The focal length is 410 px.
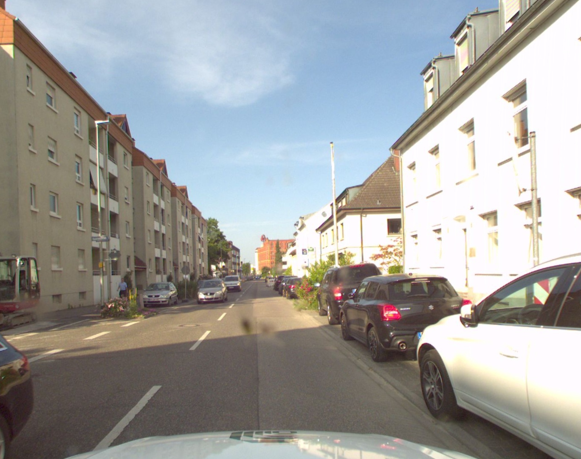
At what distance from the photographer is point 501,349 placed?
3080 millimetres

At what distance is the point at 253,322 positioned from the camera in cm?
1333

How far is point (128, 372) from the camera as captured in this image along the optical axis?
6.30 metres

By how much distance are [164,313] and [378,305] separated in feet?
44.1

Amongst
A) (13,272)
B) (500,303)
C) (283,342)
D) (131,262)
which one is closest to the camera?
(500,303)

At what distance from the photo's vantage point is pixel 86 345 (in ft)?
30.2

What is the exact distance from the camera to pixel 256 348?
848cm

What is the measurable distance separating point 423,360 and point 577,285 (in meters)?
2.17

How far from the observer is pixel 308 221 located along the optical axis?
62.0 m

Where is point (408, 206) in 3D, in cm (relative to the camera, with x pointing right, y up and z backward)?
(567, 102, -2094)

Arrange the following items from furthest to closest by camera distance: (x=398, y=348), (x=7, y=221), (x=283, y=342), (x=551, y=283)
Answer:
1. (x=7, y=221)
2. (x=283, y=342)
3. (x=398, y=348)
4. (x=551, y=283)

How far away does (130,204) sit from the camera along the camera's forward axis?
33.7m

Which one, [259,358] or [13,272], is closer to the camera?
[259,358]

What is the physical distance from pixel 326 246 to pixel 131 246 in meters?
22.1

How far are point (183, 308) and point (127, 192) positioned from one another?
1676 cm

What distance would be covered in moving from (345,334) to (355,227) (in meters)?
27.0

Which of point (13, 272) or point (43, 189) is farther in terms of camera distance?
point (43, 189)

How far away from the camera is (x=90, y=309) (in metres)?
20.5

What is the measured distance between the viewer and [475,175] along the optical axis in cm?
1466

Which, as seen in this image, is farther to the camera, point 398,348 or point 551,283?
point 398,348

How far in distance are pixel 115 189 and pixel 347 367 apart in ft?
94.2

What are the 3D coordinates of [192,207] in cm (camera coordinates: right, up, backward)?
(-1697, 353, -6960)

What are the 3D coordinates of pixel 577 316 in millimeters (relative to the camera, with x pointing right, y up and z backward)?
(1700, -523, -2569)
